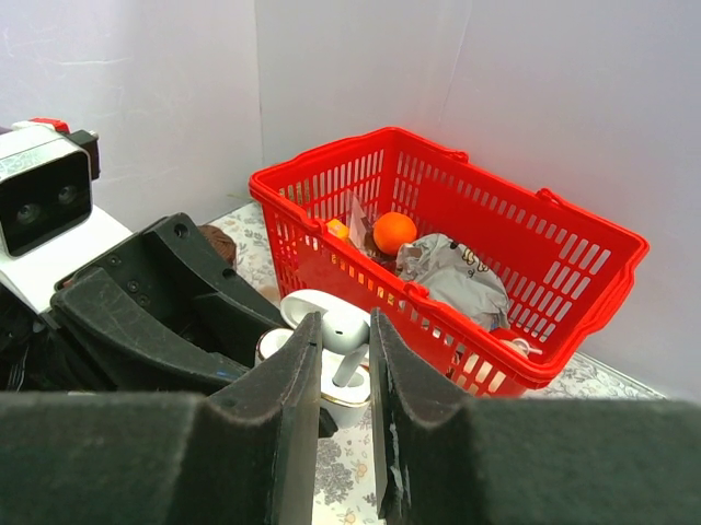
The surface at [236, 397] from the surface at [593, 271], distance?
=> Looks like 64cm.
The surface at [641, 108] from the surface at [34, 130], distance?
=> Looks like 62cm.
The surface at [296, 62] from the surface at [366, 164], distance?
=> Looks like 26cm.
Identify whichever of the surface at [236, 397] and the surface at [641, 108] lies farther from the camera.
=> The surface at [641, 108], by depth.
Find the distance between the surface at [113, 359] and the camera.
=> That's 18cm.
The surface at [34, 130] — depth?
=> Looks like 17cm.
Work out which of the surface at [593, 271] and the surface at [296, 62] is closer to the camera.
=> The surface at [593, 271] is the nearer one.
